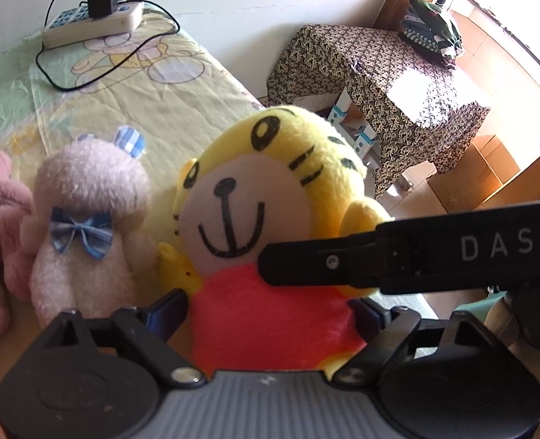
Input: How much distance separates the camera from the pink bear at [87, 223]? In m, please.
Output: 0.129
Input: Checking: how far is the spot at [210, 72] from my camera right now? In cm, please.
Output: 28.6
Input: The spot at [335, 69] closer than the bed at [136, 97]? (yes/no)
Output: no
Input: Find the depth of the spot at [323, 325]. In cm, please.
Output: 10.5
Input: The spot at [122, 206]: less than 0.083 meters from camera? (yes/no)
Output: no
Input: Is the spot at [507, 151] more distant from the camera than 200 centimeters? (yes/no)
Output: no
